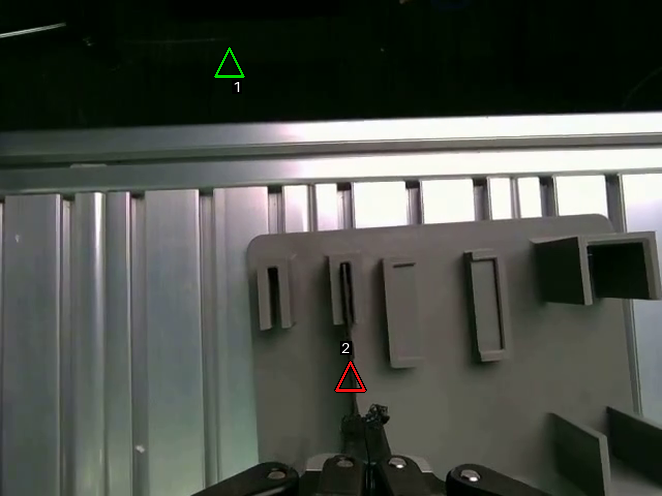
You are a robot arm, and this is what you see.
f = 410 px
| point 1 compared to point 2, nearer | Point 2 |
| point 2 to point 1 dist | 0.970m |
